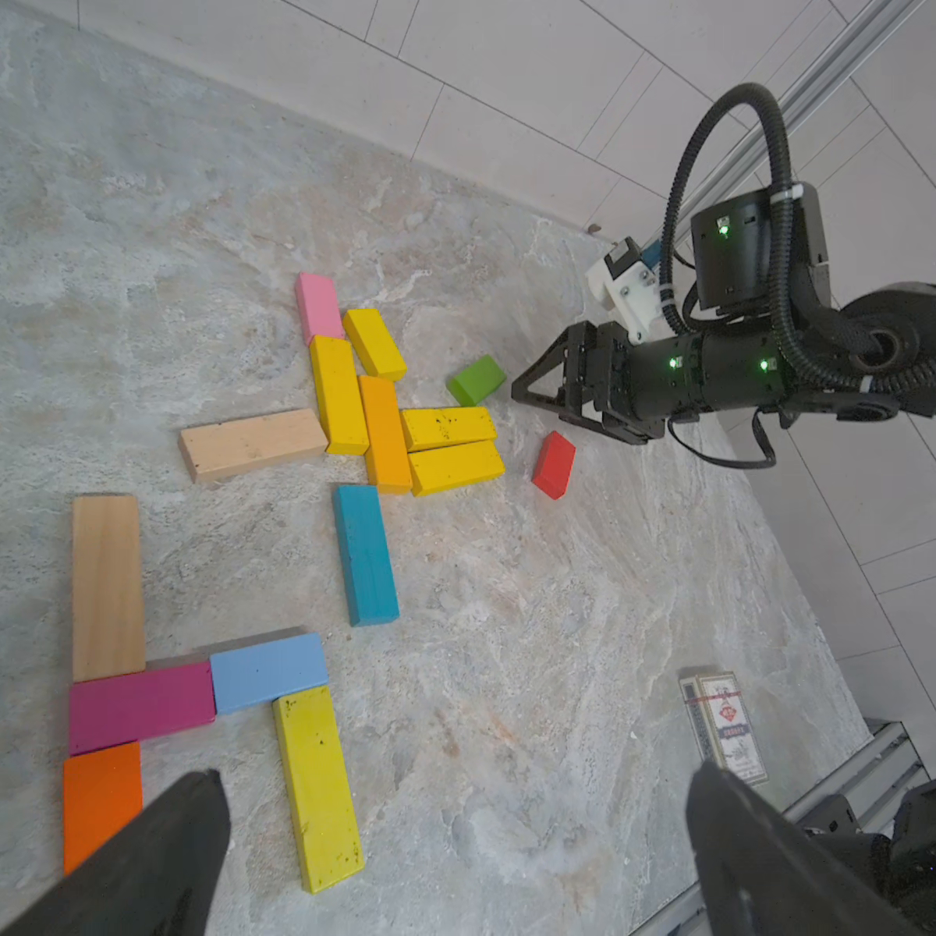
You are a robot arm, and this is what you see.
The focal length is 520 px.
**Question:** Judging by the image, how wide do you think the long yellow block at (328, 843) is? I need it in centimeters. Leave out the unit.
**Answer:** 3.0

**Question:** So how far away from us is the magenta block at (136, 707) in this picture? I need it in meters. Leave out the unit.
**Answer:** 0.245

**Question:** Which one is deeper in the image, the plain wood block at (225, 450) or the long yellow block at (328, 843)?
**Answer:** plain wood block

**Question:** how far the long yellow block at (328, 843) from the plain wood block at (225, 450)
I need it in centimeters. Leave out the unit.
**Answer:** 21.1

